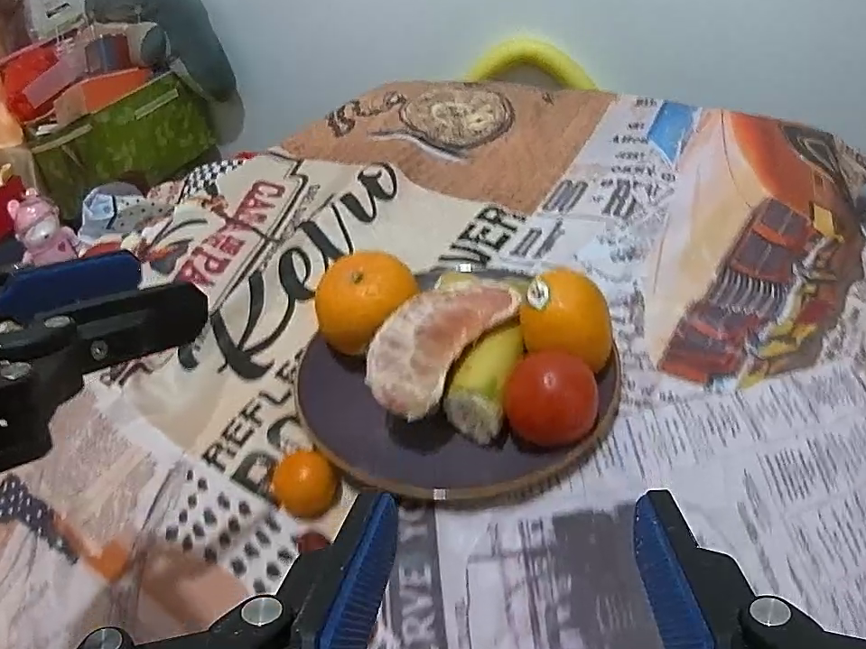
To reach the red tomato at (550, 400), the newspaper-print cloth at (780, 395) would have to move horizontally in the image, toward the left.
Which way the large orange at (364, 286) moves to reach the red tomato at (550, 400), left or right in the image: right.
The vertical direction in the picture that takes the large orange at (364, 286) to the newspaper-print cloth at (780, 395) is down.
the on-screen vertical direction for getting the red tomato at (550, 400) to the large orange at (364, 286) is up
